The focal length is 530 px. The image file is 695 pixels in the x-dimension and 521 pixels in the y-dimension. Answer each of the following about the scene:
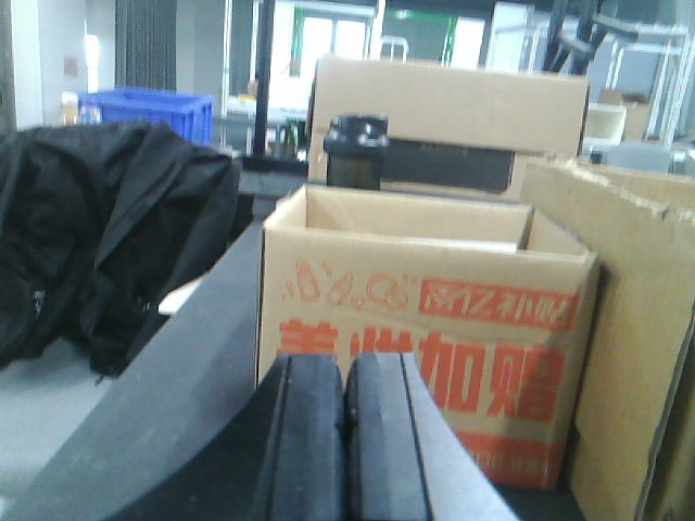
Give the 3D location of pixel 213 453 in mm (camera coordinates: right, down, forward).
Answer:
(-16, 29, 73)

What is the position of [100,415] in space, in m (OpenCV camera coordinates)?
(-0.162, 0.123, 0.374)

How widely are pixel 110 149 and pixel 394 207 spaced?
72.4 cm

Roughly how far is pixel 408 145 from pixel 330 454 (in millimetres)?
890

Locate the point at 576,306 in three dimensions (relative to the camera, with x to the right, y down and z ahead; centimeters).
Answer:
(13.8, 4.0, 31.0)

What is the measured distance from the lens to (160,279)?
99.8cm

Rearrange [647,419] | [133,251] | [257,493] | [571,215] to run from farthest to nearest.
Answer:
1. [133,251]
2. [571,215]
3. [647,419]
4. [257,493]

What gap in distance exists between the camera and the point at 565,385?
324mm

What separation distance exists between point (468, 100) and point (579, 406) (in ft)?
2.225

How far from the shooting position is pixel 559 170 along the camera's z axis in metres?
0.398

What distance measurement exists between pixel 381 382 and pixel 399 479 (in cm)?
2.4

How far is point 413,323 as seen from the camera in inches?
12.48

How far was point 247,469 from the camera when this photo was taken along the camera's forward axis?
69 mm

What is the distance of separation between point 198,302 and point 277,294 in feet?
0.905

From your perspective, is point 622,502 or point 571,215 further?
point 571,215

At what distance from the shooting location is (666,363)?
248 millimetres

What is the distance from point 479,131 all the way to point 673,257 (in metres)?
0.714

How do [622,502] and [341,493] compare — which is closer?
[341,493]

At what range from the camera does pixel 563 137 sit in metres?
0.934

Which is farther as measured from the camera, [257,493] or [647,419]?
[647,419]

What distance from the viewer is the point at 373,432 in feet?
0.256

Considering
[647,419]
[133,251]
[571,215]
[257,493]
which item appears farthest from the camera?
[133,251]

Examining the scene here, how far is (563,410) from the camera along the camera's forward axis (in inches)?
12.97
